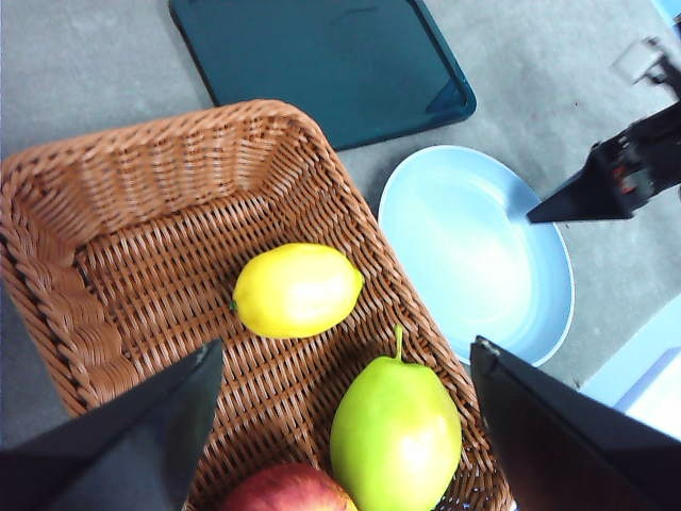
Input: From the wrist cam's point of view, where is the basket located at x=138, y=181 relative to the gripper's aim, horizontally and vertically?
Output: left by 12.4 cm / up by 1.3 cm
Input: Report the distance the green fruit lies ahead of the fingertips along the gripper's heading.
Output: roughly 9.5 cm
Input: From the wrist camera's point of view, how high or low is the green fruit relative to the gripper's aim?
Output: down by 11.0 cm
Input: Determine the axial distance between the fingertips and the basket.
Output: roughly 16.9 cm
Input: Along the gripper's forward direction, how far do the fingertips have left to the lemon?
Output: roughly 13.5 cm
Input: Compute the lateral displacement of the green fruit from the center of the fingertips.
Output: right by 2.6 cm
